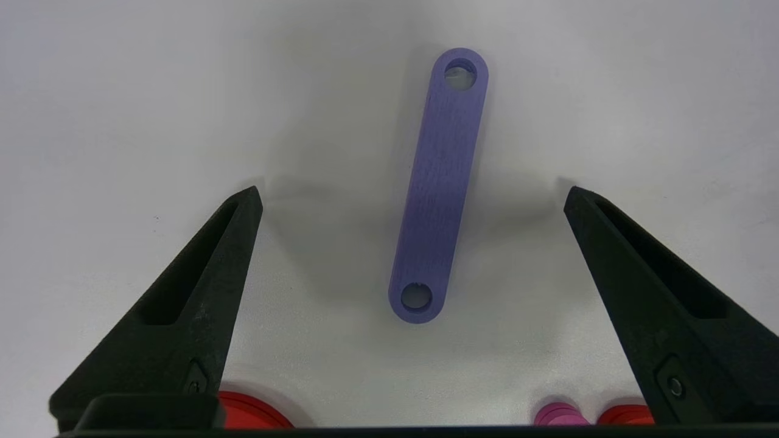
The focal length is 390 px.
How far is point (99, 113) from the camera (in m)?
0.14
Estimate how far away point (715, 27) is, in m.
0.13
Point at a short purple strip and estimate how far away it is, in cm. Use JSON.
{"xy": [438, 182], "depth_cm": 12.3}
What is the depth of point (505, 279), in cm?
13.4
